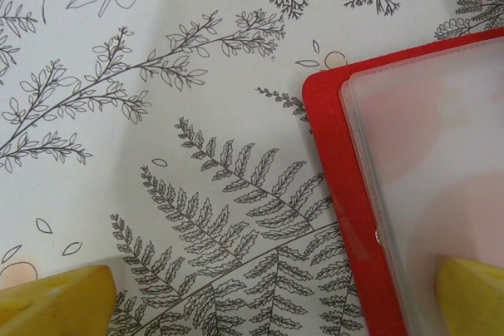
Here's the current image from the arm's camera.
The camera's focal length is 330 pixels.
Relative to where the hand is now, is the floral printed table cover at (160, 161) left or right? Use a full sentence. With respect to the fingers, the floral printed table cover is located on the left.
Does the end effector need a leftward or rightward shift to align with the red card holder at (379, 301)? Use a full sentence. With respect to the fingers, the red card holder is located on the right.
Should the gripper go up or down in the onboard camera view so it's aimed squarely at the floral printed table cover? Use a full sentence. Going by the hand-eye camera, the hand must shift toward the floral printed table cover up.
How much more forward travel do the fingers need to be level with the floral printed table cover? In inches, please. Use a full sentence. Moving straight along its axis, the tool tip reaches the level of the floral printed table cover after 1.0 inches.
